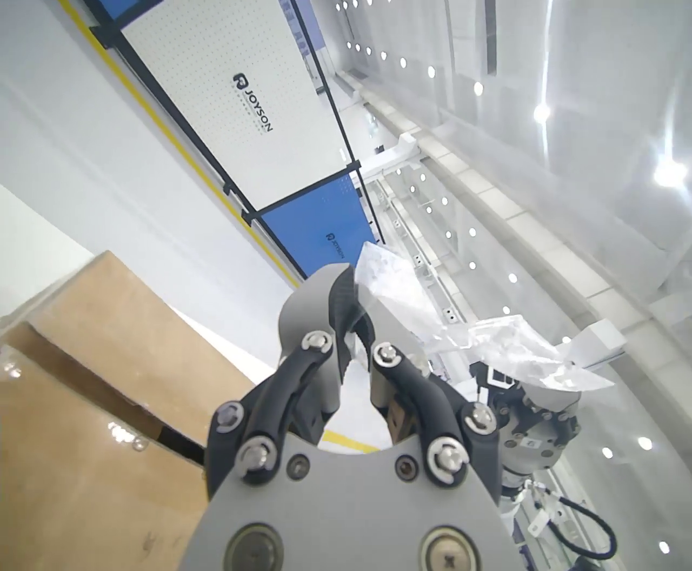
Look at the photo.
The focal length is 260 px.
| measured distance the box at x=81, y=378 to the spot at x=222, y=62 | 2.2 m |
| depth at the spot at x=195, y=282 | 1.4 m |
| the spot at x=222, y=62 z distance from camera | 1.6 m |
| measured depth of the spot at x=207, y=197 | 1.9 m |
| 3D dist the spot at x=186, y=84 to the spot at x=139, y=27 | 0.4 m |
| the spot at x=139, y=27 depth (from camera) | 1.3 m |
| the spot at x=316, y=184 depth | 2.3 m |
